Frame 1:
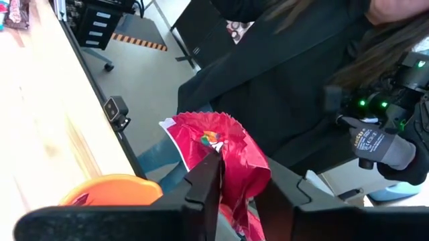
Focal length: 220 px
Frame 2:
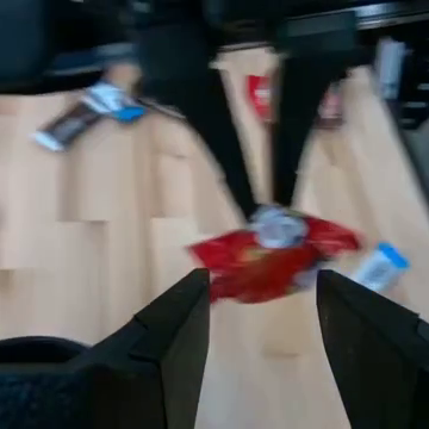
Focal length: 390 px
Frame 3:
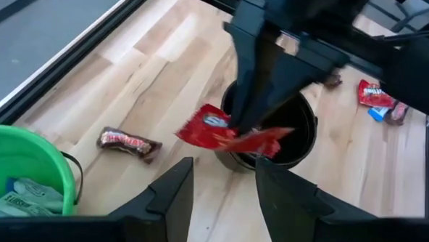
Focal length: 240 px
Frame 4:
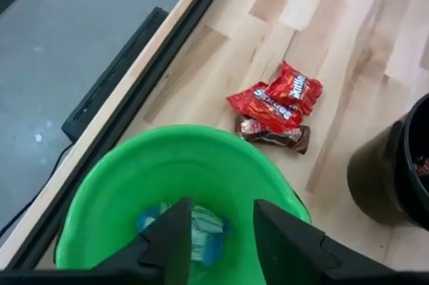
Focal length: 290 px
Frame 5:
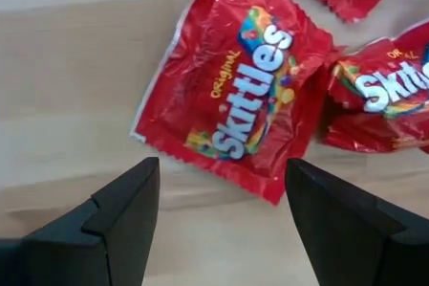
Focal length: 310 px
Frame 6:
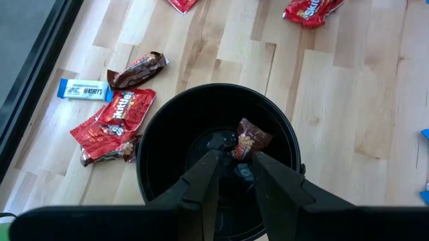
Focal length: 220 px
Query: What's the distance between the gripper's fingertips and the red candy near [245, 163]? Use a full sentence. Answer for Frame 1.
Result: The distance from the fingertips to the red candy near [245, 163] is 2.3 cm.
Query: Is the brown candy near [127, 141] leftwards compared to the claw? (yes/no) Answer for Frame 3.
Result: yes
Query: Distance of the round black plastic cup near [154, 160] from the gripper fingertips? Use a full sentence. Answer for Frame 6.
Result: The Euclidean distance from the gripper fingertips to the round black plastic cup near [154, 160] is 13.7 cm.
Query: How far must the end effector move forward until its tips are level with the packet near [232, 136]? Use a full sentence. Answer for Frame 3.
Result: Depth-wise, along the approach, the packet near [232, 136] lies in front of the fingers by 6.3 cm.
